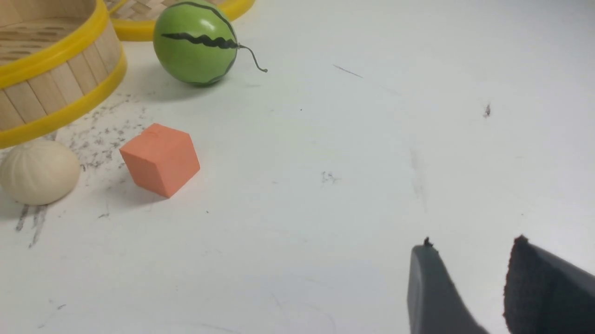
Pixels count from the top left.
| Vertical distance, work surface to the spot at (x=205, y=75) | 2 cm |
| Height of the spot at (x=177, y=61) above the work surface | 4 cm |
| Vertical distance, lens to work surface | 22 cm |
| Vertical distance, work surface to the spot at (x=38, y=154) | 4 cm |
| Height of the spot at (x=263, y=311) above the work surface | 0 cm |
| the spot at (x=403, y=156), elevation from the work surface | 0 cm |
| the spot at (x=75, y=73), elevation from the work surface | 4 cm |
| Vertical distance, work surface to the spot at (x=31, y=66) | 6 cm |
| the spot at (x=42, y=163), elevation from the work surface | 3 cm |
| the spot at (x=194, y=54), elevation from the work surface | 4 cm |
